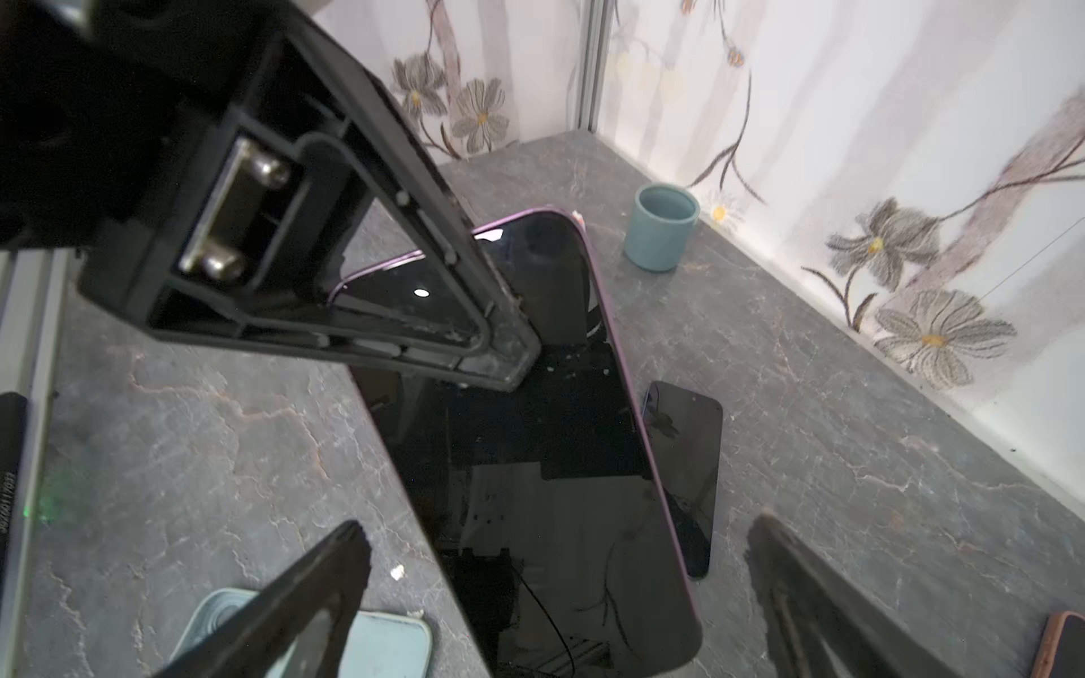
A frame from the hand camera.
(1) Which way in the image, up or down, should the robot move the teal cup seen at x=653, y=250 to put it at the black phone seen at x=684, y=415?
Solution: down
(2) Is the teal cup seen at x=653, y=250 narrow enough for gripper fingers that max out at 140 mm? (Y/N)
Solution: Y.
